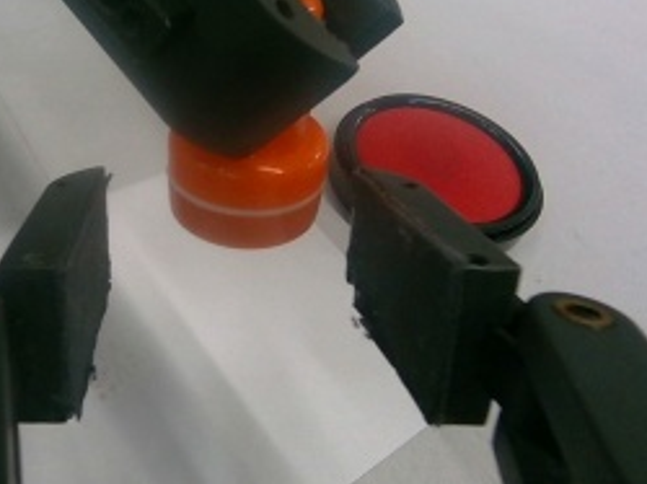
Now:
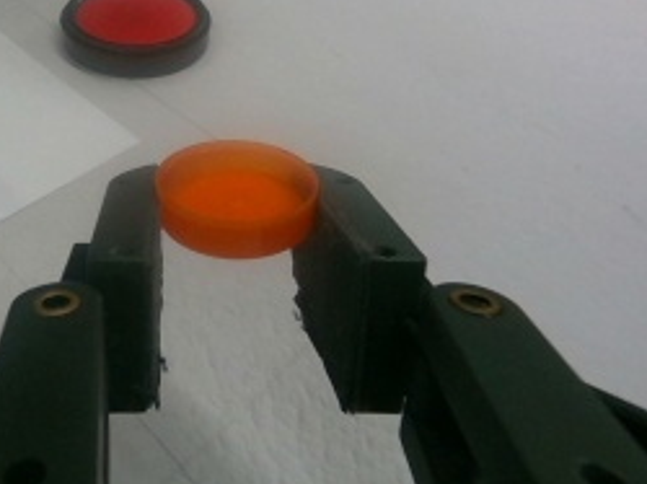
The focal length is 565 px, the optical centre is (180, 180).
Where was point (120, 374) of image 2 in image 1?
on the gripper
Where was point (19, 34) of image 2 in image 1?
hidden
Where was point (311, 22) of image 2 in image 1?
out of view
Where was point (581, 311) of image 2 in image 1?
out of view
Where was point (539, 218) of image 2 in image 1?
out of view
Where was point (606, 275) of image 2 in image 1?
out of view
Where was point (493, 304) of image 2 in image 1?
on the gripper
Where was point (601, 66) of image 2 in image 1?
out of view
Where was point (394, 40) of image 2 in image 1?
out of view
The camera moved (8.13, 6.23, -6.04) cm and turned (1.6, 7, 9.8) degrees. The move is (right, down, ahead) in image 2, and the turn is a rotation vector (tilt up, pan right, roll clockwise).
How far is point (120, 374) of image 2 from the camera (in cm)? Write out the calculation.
Same point in image 1: it moves with the camera, so can't triangulate
Depth by eye ≈ 6.8 cm
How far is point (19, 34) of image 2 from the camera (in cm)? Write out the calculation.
Same point in image 1: hidden, so can't triangulate
Depth by eye ≈ 26.4 cm
